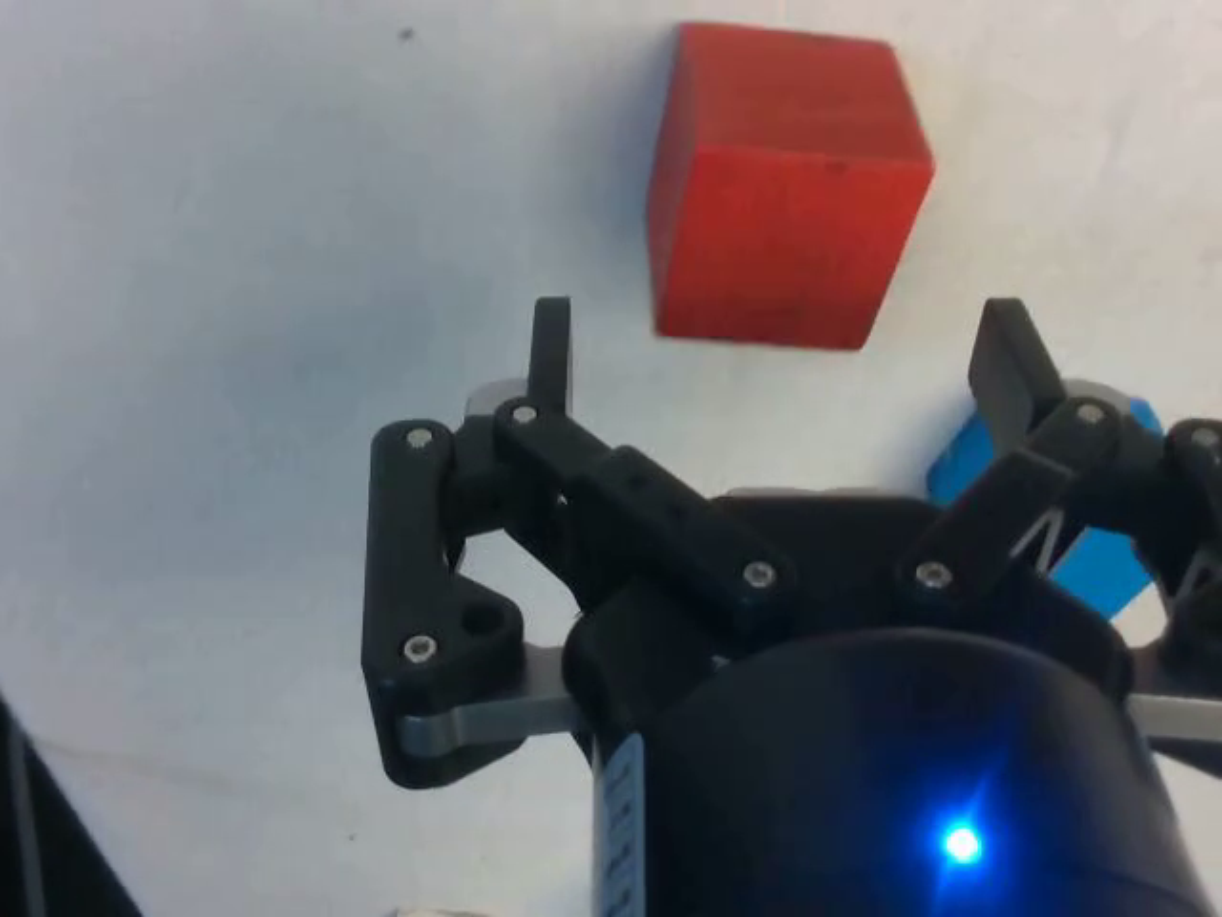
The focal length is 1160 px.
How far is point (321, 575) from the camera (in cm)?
40.2
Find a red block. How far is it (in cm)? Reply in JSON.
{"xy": [795, 163], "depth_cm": 22.6}
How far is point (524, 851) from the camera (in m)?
0.574
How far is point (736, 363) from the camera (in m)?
0.333
